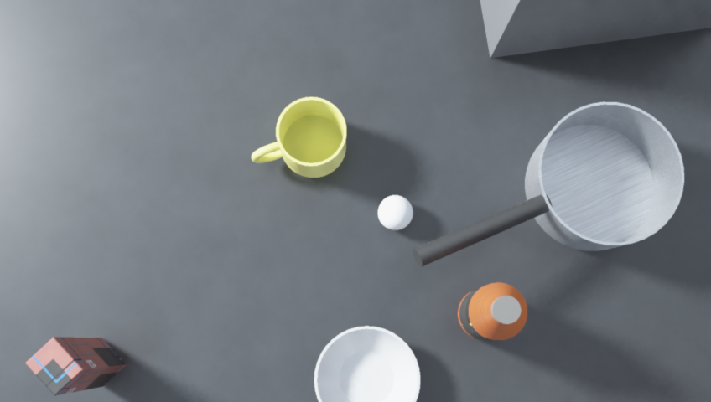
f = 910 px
The box located at (x=75, y=364): less than 50 in from camera? True or false?

true

Compute the depth of the spot at pixel (x=595, y=176) in camera coordinates. [inches] Digits only.

45.2

How far is the ball located at (x=395, y=213) from where the picture was taken (inches)? Digits only.

43.3

Taking 30 in as the threshold, is the spot at pixel (x=592, y=137) beyond it from the camera? True or false?

true

I want to know how far the spot at pixel (x=600, y=105) is from the camera. [inches] Digits only.

42.2

